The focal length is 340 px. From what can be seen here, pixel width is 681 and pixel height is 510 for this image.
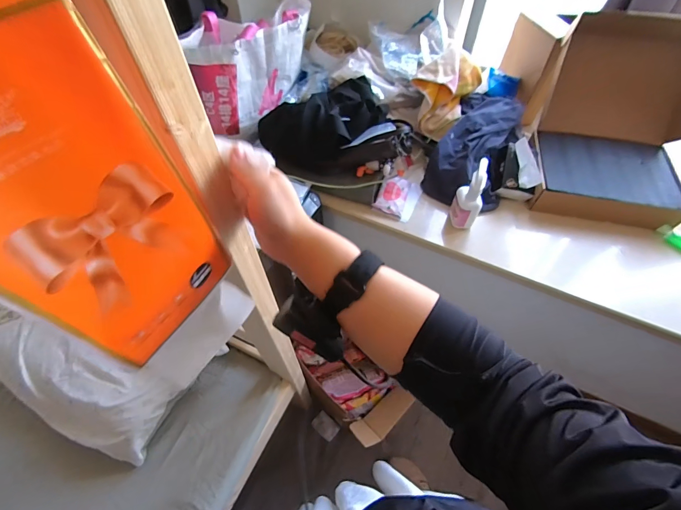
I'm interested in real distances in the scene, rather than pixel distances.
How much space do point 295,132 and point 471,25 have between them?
0.827 meters

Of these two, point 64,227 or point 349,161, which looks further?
point 349,161

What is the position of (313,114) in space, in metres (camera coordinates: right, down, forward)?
(-0.070, -0.361, 0.876)

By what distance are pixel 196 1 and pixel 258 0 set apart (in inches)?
10.71

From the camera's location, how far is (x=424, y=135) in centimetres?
101.2

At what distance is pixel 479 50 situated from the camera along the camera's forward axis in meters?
1.367

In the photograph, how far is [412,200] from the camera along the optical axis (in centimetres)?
96.2

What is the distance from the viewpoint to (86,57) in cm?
16.0

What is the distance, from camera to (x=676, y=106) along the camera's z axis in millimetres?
937

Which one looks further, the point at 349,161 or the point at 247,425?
the point at 349,161

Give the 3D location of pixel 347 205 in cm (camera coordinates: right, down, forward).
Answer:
(1.9, -13.5, 94.1)

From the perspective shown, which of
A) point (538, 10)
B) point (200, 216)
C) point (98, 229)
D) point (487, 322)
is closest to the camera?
point (98, 229)

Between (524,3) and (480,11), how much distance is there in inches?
5.64

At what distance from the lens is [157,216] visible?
9.11 inches

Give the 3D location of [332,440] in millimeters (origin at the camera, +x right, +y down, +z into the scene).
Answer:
(-26, 617, 1138)

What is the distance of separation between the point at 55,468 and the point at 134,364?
820 mm

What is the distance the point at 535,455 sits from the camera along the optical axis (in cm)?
20.9

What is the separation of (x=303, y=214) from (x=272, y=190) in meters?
0.034

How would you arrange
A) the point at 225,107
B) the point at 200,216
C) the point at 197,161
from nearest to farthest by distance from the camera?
the point at 200,216
the point at 197,161
the point at 225,107

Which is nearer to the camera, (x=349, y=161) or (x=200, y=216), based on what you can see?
(x=200, y=216)

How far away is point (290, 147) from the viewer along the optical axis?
3.086ft

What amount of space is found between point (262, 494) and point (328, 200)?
3.088 ft

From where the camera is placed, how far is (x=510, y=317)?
3.224 ft
